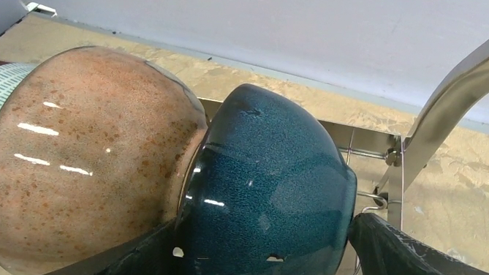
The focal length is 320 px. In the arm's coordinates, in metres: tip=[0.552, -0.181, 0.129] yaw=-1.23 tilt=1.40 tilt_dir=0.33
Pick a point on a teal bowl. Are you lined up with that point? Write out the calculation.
Teal bowl: at (270, 204)
Spot straight below the gripper: (275, 216)
Offset right in the picture ≈ -0.001 m
Offset up in the picture ≈ -0.012 m (as if seen from straight overhead; perspective puts the point's pixel above the landing spot)
Picture right, in the arm's axes = (cos(yaw), sin(yaw)) = (cos(-1.23), sin(-1.23)) = (0.334, -0.942)
Picture up, in the arm's axes = (-sin(yaw), cos(yaw)) = (0.942, 0.334)
Move = offset right × picture right + offset up × picture up = -0.001 × (0.334, -0.942) + (-0.012) × (0.942, 0.334) = (-0.012, -0.003) m
Goal = tip + move = (0.552, -0.181) + (-0.012, -0.003) = (0.540, -0.184) m
Distance to move = √((-0.012)² + (-0.003)²) = 0.012 m
Lined up (within 0.02 m)? 0.012 < 0.02, so yes
